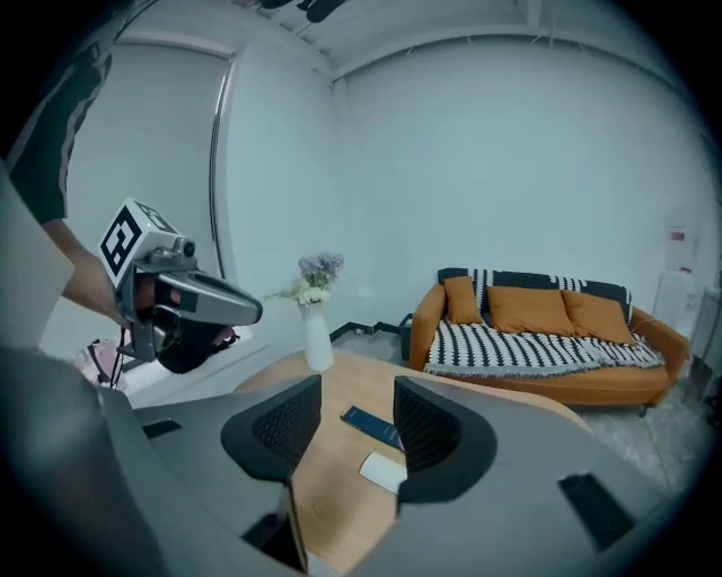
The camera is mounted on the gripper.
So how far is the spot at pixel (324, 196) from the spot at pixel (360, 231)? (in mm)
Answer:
The distance is about 428 mm.
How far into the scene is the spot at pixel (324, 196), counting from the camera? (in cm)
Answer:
I'd estimate 123.4 cm.
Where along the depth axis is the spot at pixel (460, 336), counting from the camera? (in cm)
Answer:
Maybe 76.1 cm.
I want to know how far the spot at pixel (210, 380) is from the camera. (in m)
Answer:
I'd say 0.679 m.
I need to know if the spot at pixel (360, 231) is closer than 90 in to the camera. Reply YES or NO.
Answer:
YES.
